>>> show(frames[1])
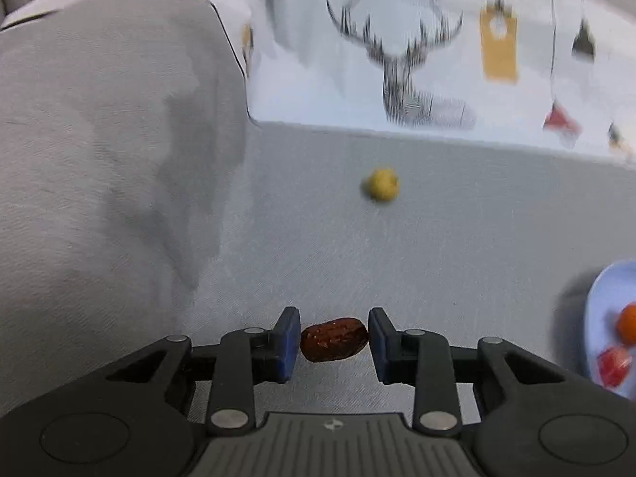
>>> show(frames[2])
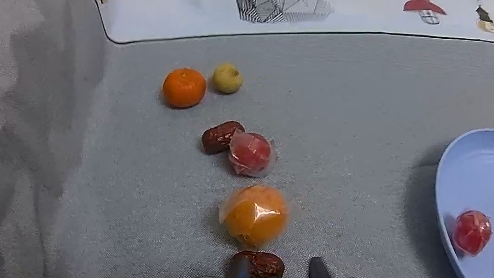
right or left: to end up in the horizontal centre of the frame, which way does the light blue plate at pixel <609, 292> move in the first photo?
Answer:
left
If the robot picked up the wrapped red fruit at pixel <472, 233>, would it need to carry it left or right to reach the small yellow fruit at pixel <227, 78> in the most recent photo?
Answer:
left
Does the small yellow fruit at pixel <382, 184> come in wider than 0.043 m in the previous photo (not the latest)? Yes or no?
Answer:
No.
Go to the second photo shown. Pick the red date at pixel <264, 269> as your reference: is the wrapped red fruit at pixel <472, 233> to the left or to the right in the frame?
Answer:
right
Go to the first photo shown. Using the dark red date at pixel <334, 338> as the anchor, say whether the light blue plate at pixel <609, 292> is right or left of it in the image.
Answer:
right
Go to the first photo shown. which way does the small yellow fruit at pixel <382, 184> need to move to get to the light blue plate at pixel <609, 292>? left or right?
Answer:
right
